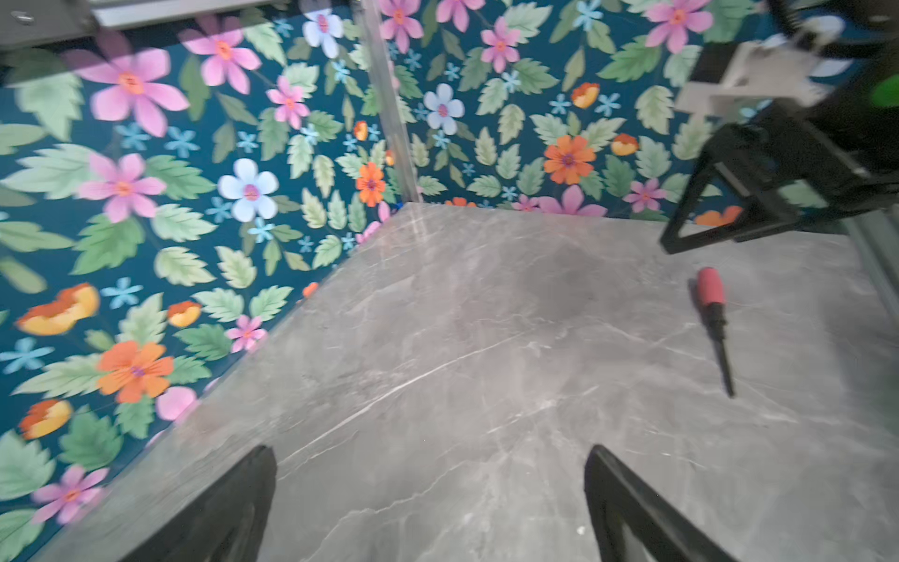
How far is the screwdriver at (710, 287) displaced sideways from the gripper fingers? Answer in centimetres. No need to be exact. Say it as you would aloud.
Thirty-three centimetres right

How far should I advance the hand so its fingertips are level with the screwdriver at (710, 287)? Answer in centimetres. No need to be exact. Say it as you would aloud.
Twenty-seven centimetres

